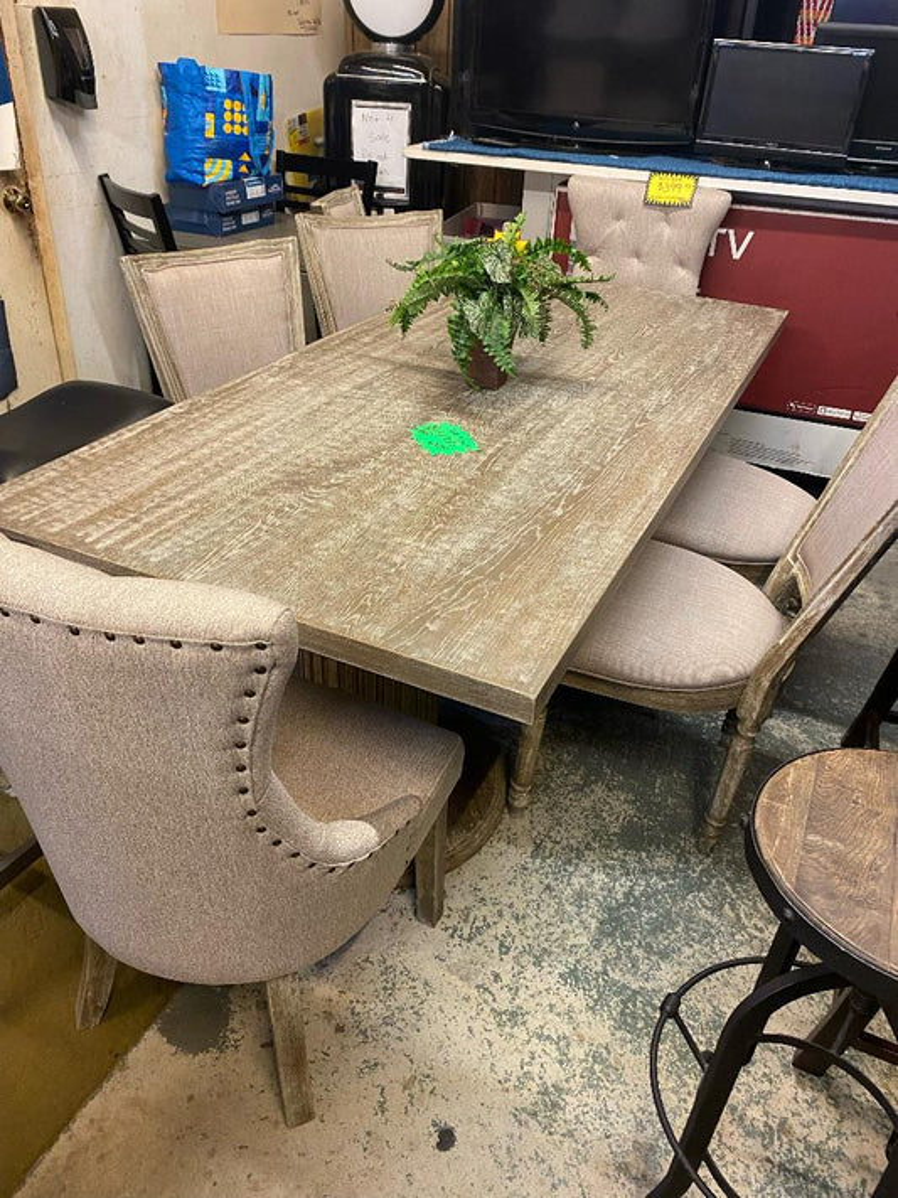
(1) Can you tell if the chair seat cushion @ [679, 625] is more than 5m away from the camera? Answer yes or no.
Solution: no
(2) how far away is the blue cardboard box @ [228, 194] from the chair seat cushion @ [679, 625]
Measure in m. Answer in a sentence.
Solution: From the chair seat cushion @ [679, 625] to the blue cardboard box @ [228, 194] it is 2.206m.
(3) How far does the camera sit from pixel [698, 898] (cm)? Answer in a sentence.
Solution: The distance between the lens and pixel [698, 898] is 237.7cm.
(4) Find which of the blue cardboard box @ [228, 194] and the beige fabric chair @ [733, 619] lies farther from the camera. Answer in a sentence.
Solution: Of the blue cardboard box @ [228, 194] and the beige fabric chair @ [733, 619], the one farther from the camera is the blue cardboard box.
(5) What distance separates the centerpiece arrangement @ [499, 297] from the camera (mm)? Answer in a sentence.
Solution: In camera coordinates, the centerpiece arrangement @ [499, 297] has a depth of 2404mm.
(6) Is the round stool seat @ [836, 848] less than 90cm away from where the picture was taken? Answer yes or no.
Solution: no
